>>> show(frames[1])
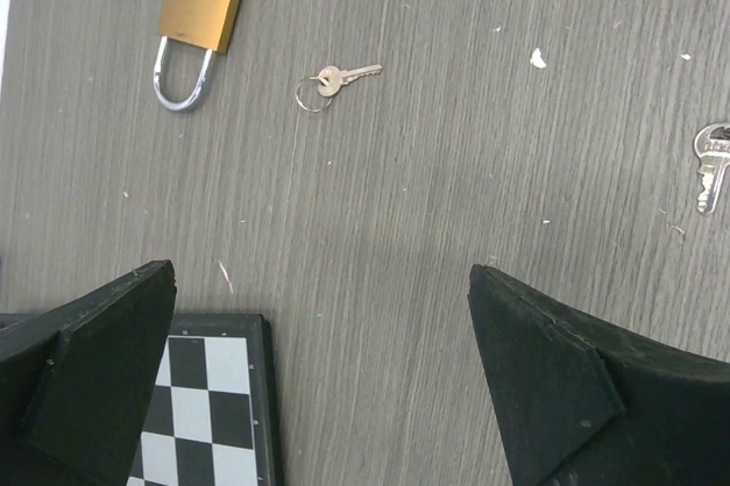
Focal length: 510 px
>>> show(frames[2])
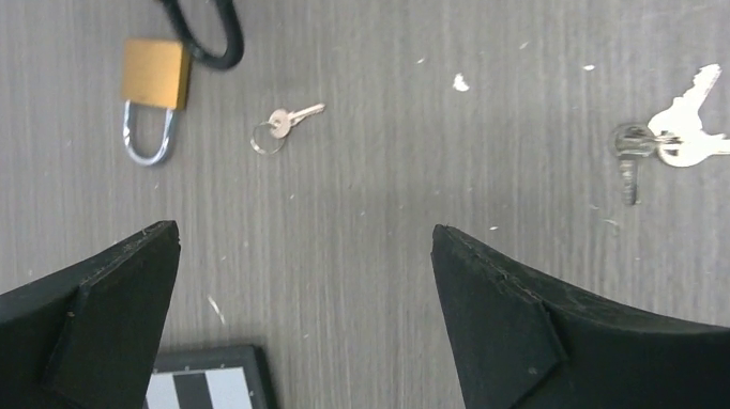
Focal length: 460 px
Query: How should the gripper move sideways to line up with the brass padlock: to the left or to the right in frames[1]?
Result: left
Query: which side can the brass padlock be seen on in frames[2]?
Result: left
